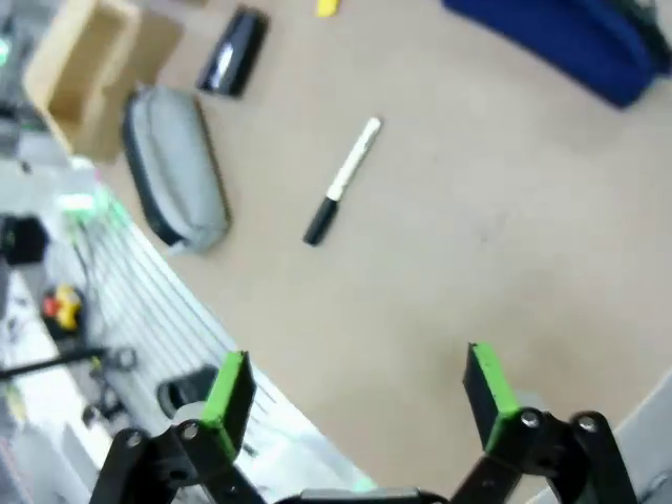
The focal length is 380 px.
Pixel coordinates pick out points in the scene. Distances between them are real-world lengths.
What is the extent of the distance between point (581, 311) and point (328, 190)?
25.8cm

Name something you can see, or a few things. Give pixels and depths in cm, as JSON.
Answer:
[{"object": "marker", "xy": [344, 182], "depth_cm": 35.6}]

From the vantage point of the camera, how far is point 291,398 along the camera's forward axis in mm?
402

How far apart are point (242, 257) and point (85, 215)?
1.897 ft

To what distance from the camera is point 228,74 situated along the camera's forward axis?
0.388m

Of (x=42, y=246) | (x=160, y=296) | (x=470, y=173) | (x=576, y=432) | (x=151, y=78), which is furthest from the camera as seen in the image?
(x=42, y=246)

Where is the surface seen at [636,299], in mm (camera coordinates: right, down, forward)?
(259, 34, 257)

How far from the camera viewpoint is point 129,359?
2.378ft

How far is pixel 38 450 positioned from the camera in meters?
0.747

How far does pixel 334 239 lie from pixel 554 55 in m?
0.269

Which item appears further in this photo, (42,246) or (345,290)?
(42,246)

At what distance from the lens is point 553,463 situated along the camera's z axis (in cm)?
8.1

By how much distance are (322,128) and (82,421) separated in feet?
2.626

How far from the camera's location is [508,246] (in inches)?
12.00

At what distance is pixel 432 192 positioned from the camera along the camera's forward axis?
33.0 cm

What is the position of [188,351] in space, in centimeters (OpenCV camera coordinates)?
(-27.1, 16.8, 66.0)

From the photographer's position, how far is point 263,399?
592mm
